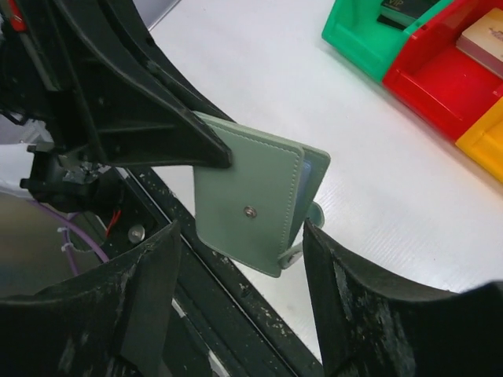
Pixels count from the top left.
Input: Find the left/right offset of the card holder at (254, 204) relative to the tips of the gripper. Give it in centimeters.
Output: Right 0.7 cm.
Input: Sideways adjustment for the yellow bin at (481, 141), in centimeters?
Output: Right 26.0 cm.
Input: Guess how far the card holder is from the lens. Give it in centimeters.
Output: 18.9 cm.
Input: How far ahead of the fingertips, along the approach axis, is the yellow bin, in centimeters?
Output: 17.6 cm.
